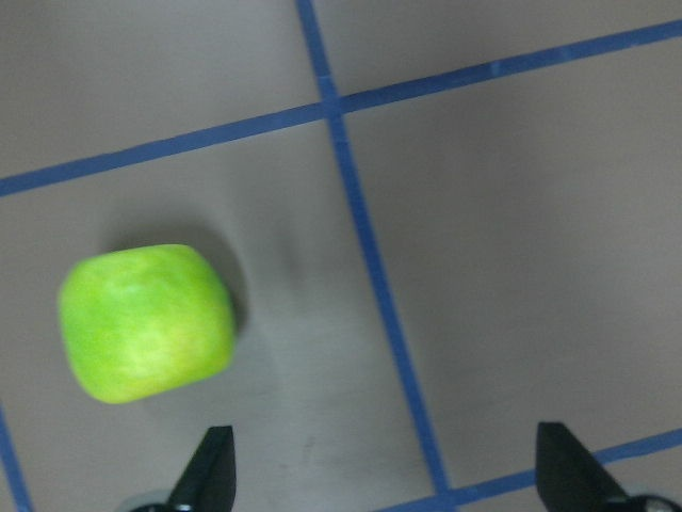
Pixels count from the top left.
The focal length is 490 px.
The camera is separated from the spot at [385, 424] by 29.0 centimeters.
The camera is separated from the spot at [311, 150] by 28.4 centimeters.
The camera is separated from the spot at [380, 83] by 28.3 centimeters.
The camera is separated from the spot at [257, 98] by 28.1 centimeters.
